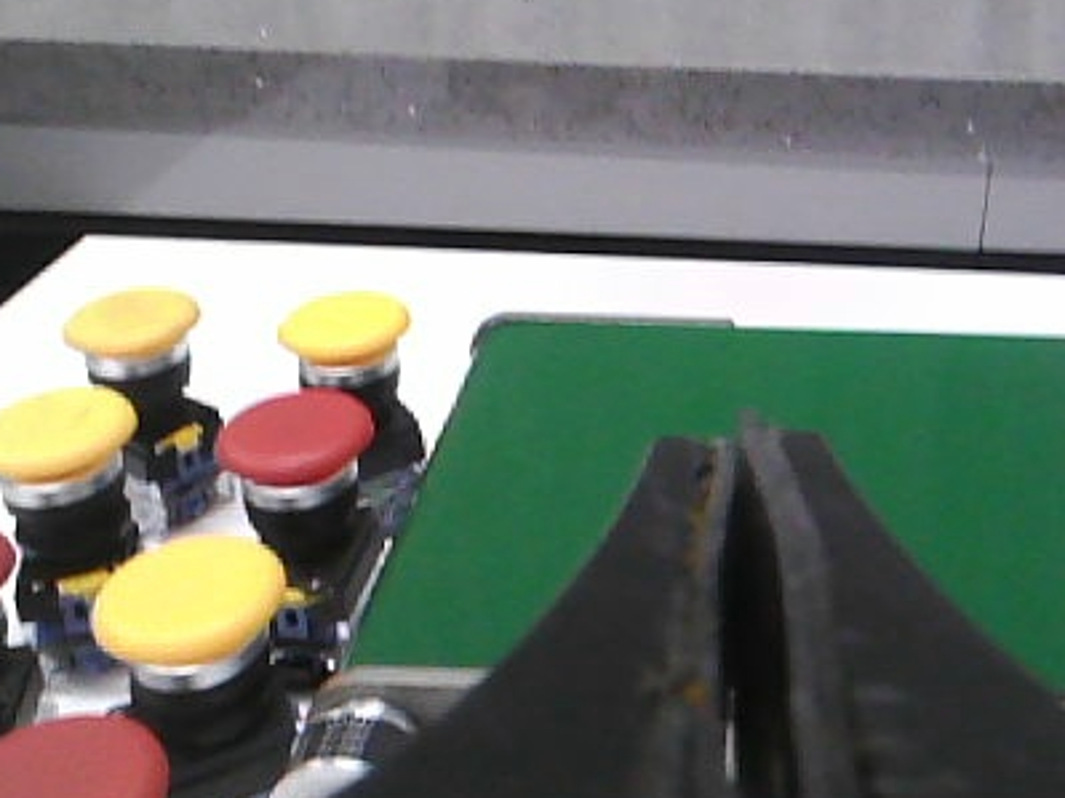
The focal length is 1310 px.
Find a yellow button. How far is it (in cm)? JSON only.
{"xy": [188, 601], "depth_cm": 28.2}
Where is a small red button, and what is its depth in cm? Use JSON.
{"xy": [65, 793], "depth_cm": 23.5}
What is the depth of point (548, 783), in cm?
6.3
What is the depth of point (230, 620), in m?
0.28
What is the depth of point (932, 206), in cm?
59.0
